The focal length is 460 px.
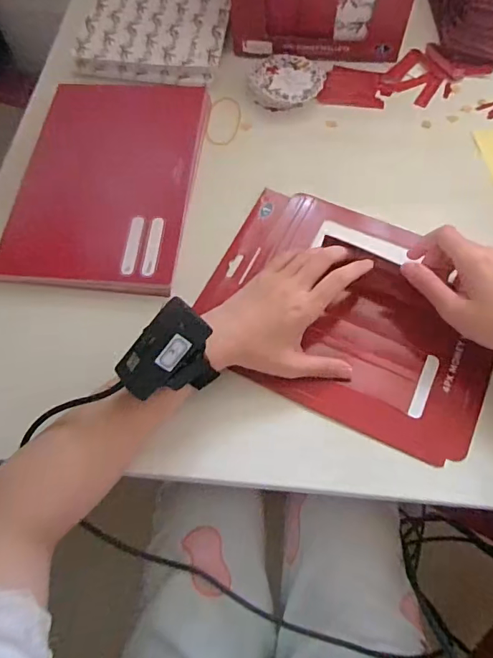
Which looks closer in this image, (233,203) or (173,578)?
(173,578)

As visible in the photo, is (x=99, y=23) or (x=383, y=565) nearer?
(x=383, y=565)

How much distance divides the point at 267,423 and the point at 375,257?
0.548 feet

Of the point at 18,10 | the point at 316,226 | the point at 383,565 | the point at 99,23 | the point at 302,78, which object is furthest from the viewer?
the point at 18,10

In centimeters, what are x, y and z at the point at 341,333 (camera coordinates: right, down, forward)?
(9.0, 0.4, 43.6)

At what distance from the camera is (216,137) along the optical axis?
0.51 metres

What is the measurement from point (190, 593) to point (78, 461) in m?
0.17

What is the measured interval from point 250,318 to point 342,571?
23.1 centimetres

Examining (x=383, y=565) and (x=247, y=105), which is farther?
(x=247, y=105)

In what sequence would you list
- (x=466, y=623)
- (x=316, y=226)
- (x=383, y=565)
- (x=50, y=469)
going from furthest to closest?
(x=466, y=623)
(x=316, y=226)
(x=383, y=565)
(x=50, y=469)

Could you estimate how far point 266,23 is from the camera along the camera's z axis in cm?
53.6

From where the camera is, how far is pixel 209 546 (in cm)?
40.5

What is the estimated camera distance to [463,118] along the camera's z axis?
0.51 meters

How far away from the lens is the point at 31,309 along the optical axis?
50.4 centimetres

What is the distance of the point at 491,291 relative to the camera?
34.8cm

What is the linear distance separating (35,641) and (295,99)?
1.722ft

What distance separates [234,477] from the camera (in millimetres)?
392

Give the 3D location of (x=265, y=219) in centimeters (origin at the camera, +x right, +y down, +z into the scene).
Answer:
(1.9, -11.1, 46.6)

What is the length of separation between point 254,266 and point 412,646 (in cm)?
36.0

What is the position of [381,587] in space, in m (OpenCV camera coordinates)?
(0.117, 0.225, 0.399)

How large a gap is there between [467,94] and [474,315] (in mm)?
329

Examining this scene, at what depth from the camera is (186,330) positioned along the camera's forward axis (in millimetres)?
310

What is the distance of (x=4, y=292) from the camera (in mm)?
468
